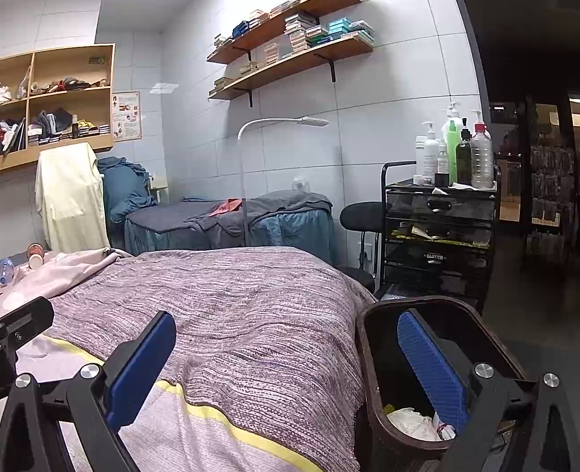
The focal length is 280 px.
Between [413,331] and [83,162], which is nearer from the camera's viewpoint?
[413,331]

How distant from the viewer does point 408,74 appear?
3.342ft

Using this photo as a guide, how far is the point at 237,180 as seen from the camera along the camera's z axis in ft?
6.687

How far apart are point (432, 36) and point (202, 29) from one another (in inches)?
83.23

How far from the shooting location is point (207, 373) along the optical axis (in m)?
0.235

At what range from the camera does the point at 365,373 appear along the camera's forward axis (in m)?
0.298

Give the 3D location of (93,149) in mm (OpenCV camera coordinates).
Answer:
(-1438, -633, 1586)

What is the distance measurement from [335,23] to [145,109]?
8.349ft

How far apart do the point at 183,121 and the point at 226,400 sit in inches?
109.83

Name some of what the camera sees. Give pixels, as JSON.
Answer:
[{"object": "brown bin", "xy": [382, 395]}]

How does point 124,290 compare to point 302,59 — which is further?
point 302,59

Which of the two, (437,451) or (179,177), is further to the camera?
(179,177)

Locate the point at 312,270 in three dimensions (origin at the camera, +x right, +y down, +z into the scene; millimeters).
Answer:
(38, 58, 466)

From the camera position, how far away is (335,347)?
0.970 feet

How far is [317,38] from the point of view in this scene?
1.116 meters

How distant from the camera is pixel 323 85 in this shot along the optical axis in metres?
1.340

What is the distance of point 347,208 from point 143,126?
2.642 meters

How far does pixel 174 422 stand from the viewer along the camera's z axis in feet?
0.532
